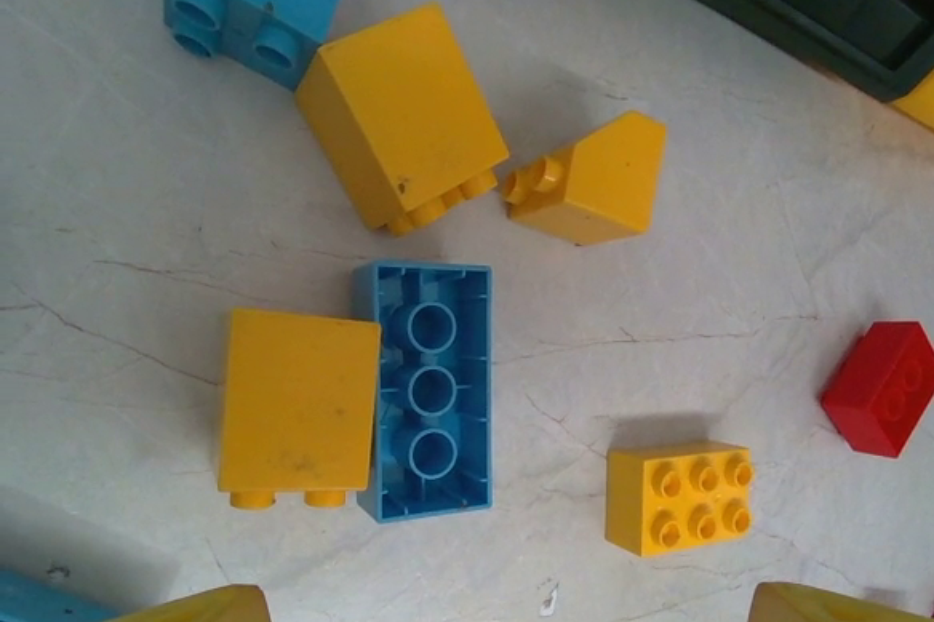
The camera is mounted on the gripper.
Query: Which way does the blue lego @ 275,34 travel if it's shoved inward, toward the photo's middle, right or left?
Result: right
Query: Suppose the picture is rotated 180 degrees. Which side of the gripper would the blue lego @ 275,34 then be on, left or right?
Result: right
